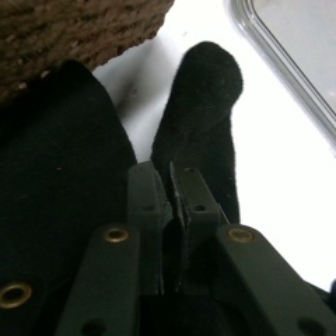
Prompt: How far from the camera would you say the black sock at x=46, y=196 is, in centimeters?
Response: Looks like 10.5 centimeters.

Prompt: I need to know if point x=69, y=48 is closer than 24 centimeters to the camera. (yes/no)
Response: Yes.

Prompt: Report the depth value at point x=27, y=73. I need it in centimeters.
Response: Roughly 10.8 centimeters from the viewpoint.

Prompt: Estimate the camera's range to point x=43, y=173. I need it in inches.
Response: Around 4.2 inches.

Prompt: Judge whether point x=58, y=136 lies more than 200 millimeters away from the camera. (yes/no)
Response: No.

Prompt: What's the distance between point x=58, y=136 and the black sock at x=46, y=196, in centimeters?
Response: Straight line: 2.3 centimeters.

